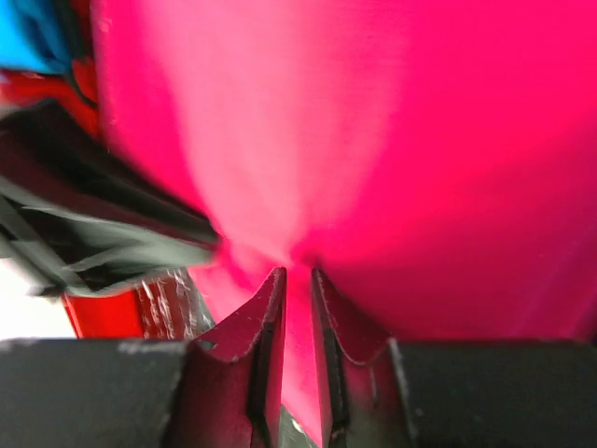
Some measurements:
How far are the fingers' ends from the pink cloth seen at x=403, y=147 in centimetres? About 7 cm from the pink cloth.
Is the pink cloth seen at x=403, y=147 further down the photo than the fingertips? No.
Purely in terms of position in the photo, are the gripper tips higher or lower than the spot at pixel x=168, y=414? In the photo, the gripper tips appear higher than the spot at pixel x=168, y=414.
